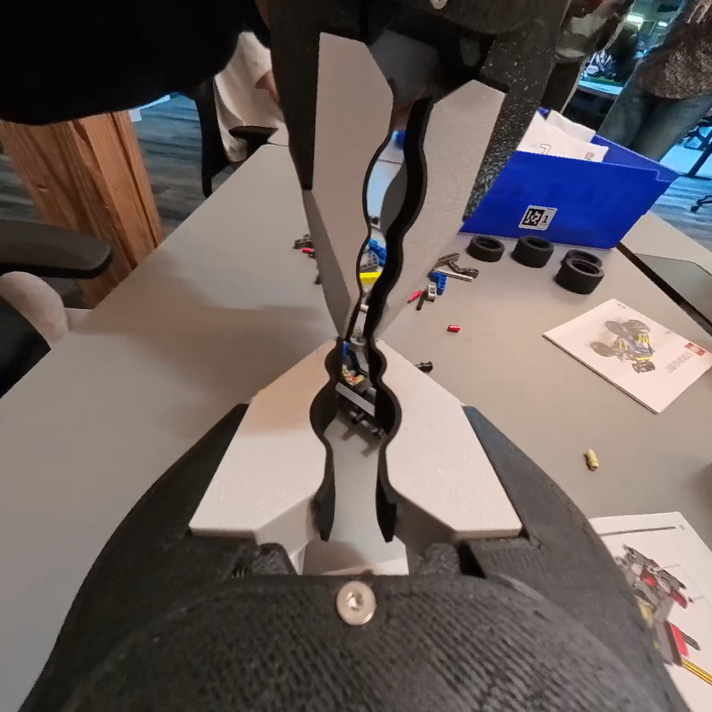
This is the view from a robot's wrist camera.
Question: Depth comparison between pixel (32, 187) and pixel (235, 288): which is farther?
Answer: pixel (32, 187)

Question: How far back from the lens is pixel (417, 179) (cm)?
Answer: roughly 12.8 centimetres

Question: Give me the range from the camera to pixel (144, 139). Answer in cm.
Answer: roughly 281.8 centimetres

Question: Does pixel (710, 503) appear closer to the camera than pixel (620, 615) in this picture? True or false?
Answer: false

